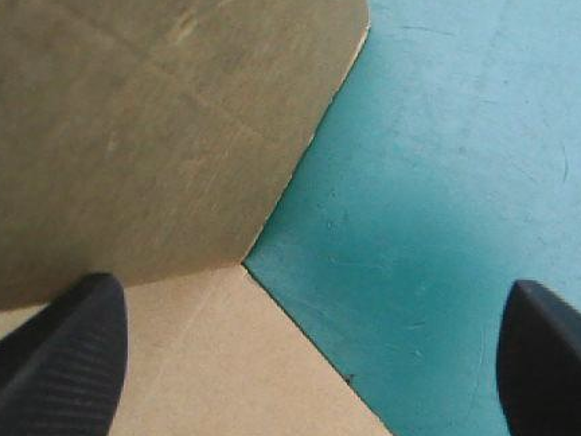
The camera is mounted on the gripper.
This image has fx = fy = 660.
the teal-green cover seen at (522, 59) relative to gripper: right 7.5 centimeters, then up 2.0 centimeters, then forward 12.8 centimeters
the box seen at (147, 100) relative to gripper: left 2.6 centimeters, then up 4.4 centimeters, then back 0.3 centimeters
